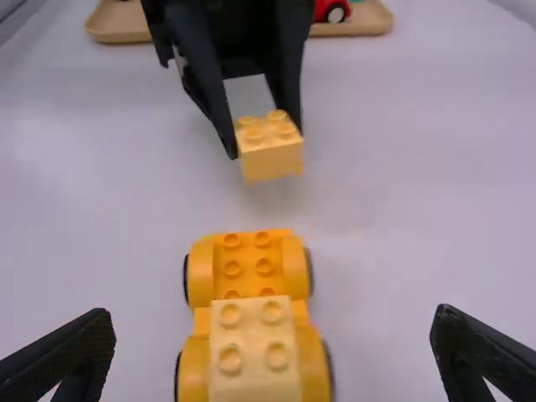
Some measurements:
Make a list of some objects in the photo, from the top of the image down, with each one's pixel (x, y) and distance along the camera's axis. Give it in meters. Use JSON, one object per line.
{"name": "wooden tray", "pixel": [112, 21], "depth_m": 0.417}
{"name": "yellow toy car base", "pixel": [254, 337], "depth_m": 0.119}

